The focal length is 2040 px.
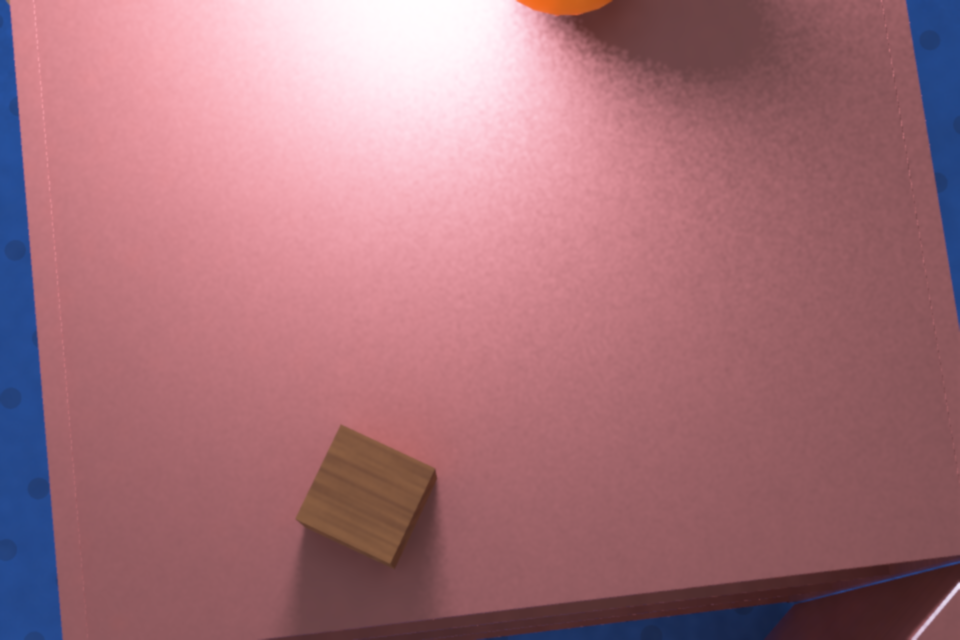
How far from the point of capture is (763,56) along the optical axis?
699mm

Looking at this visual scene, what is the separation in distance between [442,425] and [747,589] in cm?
18.5

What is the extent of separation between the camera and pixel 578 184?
0.692m

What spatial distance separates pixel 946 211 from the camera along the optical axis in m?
1.112

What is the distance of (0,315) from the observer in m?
1.102

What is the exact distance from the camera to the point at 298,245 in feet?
2.257

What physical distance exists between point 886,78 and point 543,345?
150 mm

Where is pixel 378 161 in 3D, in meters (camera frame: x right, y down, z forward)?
(-0.035, -0.054, 0.693)

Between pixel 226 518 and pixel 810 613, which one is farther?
pixel 810 613

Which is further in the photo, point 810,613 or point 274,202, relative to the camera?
point 810,613

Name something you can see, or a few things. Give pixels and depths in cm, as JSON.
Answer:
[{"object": "cube", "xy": [367, 496], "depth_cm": 64.0}]

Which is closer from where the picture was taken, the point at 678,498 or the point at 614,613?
the point at 678,498

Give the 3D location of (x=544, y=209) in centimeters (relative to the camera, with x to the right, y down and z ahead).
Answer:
(2.2, -3.7, 69.0)

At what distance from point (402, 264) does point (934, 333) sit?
0.180 metres

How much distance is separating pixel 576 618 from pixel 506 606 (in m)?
0.271

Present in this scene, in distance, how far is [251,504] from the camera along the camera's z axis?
67.3cm

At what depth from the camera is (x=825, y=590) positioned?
934 millimetres

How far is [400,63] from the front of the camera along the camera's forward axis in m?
0.699
